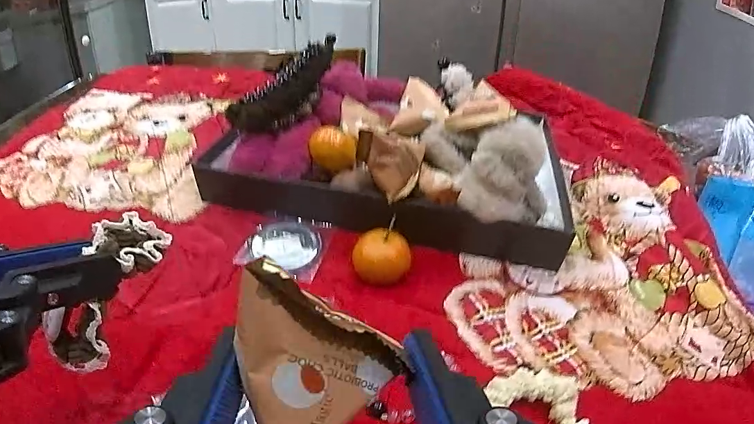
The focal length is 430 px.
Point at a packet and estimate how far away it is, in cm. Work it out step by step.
Position in the image: (315, 365)
Edges: (236, 320), (349, 421)
Apparent span = √((349 - 236)² + (421 - 320)²) = 152 px
Physical span ≈ 3.7 cm
Depth = focal length · physical span / apparent span = 430 · 3.7 / 152 = 10.5 cm
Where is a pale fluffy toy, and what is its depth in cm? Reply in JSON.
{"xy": [496, 186], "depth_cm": 27.1}
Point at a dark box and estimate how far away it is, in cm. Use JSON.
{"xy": [438, 227], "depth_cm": 30.1}
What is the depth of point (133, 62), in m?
2.164
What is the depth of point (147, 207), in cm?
36.4
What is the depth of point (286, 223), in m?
0.338
